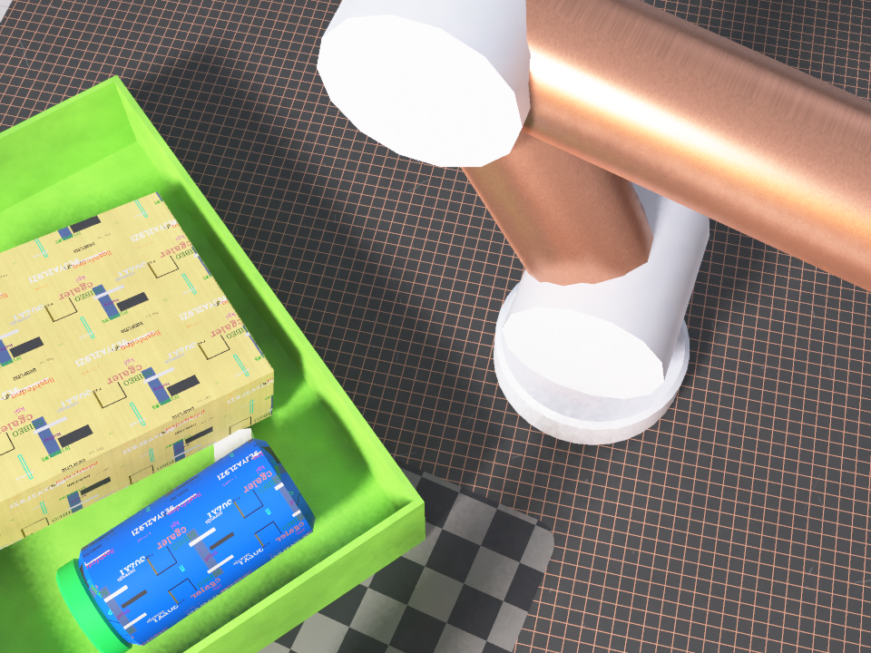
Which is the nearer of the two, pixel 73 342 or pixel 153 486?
pixel 73 342

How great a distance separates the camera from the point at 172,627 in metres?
0.72

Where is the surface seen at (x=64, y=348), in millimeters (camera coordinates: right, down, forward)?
(-233, 14, 717)

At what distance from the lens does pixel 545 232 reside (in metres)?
0.62

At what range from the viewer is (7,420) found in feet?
2.25

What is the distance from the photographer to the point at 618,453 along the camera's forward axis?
781mm

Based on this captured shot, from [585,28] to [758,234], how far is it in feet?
0.41

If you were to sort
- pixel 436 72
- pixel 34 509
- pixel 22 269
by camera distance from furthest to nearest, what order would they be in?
1. pixel 22 269
2. pixel 34 509
3. pixel 436 72

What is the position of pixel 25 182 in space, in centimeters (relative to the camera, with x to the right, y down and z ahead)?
(-31.0, -10.9, 86.2)

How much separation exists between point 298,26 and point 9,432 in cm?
44.2

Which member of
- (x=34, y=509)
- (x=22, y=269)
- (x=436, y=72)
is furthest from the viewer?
(x=22, y=269)

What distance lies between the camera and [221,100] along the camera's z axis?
36.35 inches

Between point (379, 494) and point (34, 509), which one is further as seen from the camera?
point (379, 494)

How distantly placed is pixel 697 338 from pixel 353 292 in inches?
9.93

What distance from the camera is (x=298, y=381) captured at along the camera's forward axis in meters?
0.80

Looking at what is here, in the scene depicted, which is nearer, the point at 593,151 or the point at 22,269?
the point at 593,151

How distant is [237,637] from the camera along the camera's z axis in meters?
0.67

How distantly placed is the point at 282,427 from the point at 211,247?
159mm

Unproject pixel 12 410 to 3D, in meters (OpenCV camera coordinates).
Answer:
(-0.256, 0.051, 0.690)

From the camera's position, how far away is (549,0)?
1.687 ft

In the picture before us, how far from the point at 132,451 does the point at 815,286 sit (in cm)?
49.9

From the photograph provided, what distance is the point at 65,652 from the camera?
716mm

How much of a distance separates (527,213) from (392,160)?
0.30 metres
